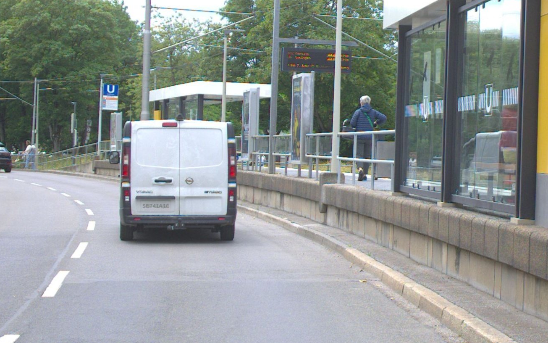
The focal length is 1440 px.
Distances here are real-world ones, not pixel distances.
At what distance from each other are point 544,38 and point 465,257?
3.51 meters

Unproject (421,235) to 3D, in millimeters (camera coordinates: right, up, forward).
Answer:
(1857, -801, 18109)

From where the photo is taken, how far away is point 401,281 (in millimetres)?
15899

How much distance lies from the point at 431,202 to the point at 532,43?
5883 mm

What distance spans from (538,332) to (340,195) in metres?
13.9

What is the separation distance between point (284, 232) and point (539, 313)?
14291mm

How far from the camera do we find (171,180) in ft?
72.4

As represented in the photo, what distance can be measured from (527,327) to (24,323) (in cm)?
442

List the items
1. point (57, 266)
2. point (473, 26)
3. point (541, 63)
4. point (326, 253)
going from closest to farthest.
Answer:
point (541, 63) < point (473, 26) < point (57, 266) < point (326, 253)

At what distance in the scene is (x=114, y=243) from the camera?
75.1ft

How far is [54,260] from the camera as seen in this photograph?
64.2ft

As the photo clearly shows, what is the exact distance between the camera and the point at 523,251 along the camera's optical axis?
39.9 feet

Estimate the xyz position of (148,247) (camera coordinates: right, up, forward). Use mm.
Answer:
(-1926, -1155, 22164)

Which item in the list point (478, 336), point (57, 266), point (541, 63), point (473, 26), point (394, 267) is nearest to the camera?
point (478, 336)

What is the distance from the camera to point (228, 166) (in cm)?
2216

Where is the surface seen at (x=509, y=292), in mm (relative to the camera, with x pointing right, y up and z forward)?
(2164, -1102, 13135)

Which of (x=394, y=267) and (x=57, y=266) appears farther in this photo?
(x=57, y=266)

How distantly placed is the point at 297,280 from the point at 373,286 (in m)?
0.99

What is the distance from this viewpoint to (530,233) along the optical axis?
1208cm

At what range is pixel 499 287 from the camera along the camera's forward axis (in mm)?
13584

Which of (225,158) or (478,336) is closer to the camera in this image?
(478,336)

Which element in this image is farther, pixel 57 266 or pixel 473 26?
pixel 57 266

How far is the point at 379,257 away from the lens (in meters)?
18.6
